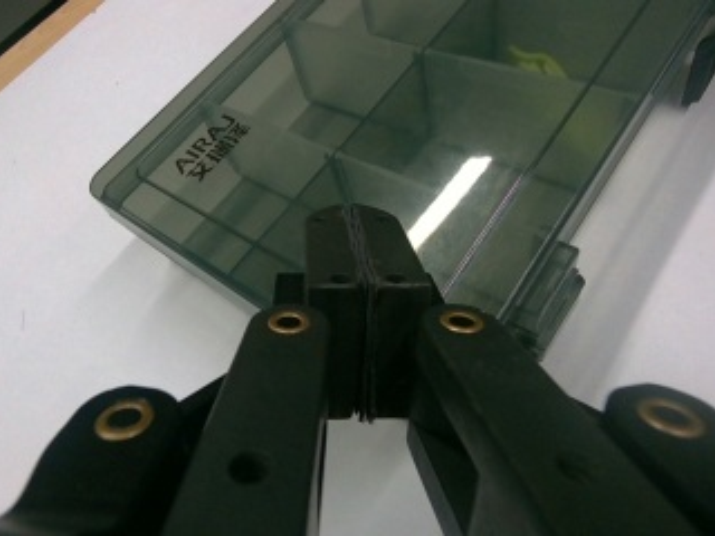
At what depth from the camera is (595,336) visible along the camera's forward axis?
14.3 cm

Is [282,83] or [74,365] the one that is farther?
[282,83]

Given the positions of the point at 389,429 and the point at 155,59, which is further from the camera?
the point at 155,59

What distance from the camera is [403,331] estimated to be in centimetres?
8.7

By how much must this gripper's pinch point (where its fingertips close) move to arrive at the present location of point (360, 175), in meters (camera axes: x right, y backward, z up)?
(0.001, -0.028, 0.029)

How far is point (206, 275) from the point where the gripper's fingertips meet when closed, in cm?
4.8

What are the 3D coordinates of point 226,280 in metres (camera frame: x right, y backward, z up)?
(-0.034, -0.123, -0.003)

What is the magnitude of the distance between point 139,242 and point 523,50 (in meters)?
0.17

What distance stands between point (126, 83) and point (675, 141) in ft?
0.87

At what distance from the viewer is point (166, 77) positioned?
0.853ft

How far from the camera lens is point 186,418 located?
65 millimetres

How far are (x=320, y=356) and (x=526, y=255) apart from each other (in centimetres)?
6.2

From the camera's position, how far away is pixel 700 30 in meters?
0.15

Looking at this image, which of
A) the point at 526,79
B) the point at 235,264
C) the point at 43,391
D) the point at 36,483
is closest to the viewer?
the point at 36,483

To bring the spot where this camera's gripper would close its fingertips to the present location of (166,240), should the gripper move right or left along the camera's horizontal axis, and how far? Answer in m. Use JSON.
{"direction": "left", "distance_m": 0.055}

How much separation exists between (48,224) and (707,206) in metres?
0.26

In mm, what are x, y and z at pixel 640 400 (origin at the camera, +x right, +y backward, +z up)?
(36, -66, -17)

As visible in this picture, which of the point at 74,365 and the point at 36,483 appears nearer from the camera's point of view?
the point at 36,483

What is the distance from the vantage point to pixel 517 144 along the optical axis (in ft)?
0.54

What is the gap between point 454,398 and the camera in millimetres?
67

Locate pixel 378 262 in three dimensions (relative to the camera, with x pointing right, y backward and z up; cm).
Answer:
(0.4, -9.3, 0.1)

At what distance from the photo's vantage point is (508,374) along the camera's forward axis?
6.8cm

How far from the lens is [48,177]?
23.7 cm

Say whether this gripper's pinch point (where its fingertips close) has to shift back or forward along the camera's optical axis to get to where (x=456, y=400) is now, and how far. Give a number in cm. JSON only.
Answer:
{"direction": "back", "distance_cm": 4.5}

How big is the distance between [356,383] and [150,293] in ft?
0.41

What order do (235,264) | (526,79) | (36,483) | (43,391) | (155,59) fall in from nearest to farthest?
(36,483) < (235,264) < (526,79) < (43,391) < (155,59)
